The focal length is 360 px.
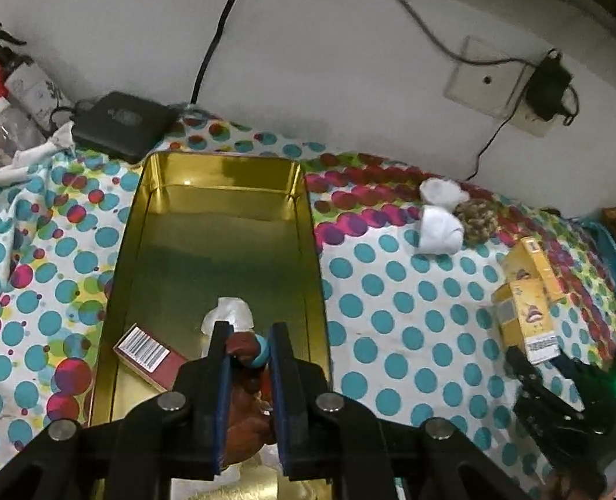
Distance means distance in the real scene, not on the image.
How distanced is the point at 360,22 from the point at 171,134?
267 millimetres

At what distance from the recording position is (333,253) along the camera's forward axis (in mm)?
360

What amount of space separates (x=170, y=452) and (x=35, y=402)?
0.241m

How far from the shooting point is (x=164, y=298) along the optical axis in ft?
0.928

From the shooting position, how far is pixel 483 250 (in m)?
0.414

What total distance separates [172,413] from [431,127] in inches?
17.81

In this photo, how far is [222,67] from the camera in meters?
0.386

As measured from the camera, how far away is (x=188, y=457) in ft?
0.216

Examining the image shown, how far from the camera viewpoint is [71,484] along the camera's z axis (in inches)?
1.91

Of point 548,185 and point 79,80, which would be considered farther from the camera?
point 548,185

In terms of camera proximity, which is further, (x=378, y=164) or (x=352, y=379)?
(x=378, y=164)

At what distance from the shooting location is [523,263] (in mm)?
368

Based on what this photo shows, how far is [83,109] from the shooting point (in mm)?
379

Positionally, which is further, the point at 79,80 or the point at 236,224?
the point at 79,80

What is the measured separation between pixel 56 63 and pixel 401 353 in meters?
0.567

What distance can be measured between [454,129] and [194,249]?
1.180 ft

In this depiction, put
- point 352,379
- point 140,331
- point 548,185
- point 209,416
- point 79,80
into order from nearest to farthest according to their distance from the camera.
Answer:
point 209,416
point 140,331
point 352,379
point 79,80
point 548,185

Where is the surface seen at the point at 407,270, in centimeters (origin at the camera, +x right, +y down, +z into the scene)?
(10.6, 2.1, 36.8)

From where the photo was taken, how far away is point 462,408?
28.9 cm

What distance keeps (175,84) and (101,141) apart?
127mm

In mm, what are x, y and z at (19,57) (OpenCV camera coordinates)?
(-368, -257, 300)

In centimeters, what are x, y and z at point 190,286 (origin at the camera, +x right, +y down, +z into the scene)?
(-10.2, 3.2, 29.6)

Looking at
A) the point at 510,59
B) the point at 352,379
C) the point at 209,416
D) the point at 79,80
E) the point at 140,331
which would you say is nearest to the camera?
the point at 209,416
